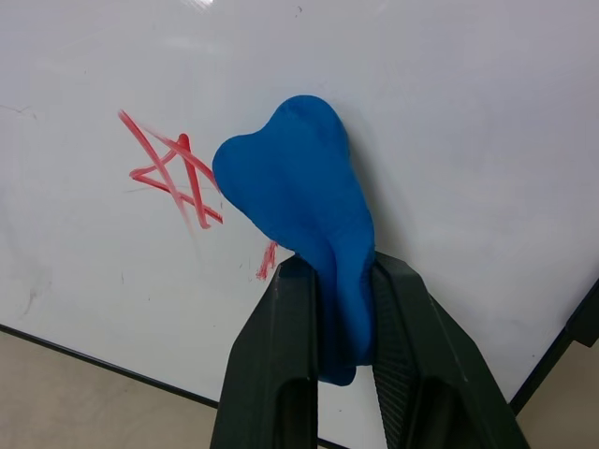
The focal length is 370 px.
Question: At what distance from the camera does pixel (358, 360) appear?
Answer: 8.0 cm

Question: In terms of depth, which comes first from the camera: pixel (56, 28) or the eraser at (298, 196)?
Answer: the eraser at (298, 196)

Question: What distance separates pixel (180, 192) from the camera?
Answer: 13.0 cm

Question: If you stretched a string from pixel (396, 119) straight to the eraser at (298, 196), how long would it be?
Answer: 3.7 cm

